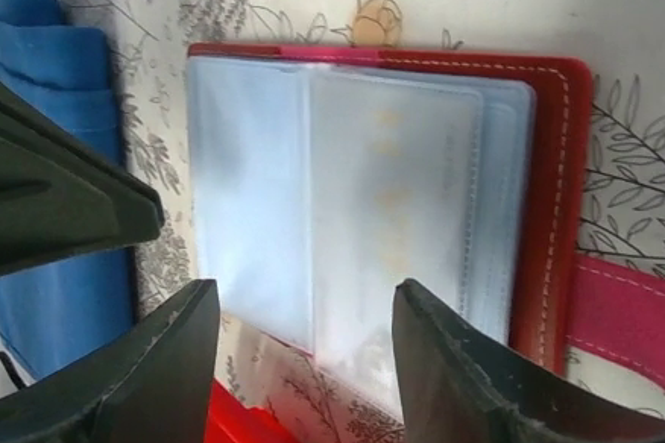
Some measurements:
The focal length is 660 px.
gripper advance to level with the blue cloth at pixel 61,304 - 10 centimetres.
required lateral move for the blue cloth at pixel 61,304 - Left.
